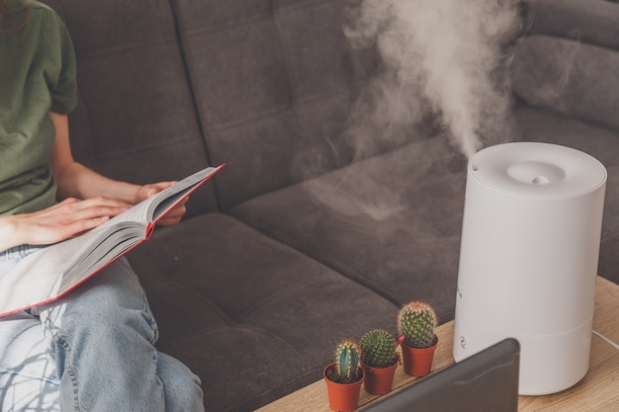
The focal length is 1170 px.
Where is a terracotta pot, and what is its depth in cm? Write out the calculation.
Pixel: (418, 359)
Edge pixels: (404, 368), (437, 345)
Size in pixels = √((437 − 404)² + (368 − 345)²) = 40 px
True size ≈ 5.6 cm
Distance = focal length × true size ÷ size in pixels = 1170 × 5.6 ÷ 40 = 163.8 cm
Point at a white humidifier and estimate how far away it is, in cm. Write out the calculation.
Pixel: (530, 259)
Edge pixels: (530, 393), (532, 142)
Size in pixels = √((532 − 530)² + (393 − 142)²) = 251 px
True size ≈ 33.1 cm
Distance = focal length × true size ÷ size in pixels = 1170 × 33.1 ÷ 251 = 154.3 cm
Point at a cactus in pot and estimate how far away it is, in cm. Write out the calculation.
Pixel: (417, 337)
Edge pixels: (416, 300), (418, 375)
Size in pixels = √((418 − 416)² + (375 − 300)²) = 75 px
True size ≈ 10.5 cm
Distance = focal length × true size ÷ size in pixels = 1170 × 10.5 ÷ 75 = 163.8 cm
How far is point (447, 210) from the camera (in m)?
2.347
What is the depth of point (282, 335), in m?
1.923
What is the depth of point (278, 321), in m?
1.967
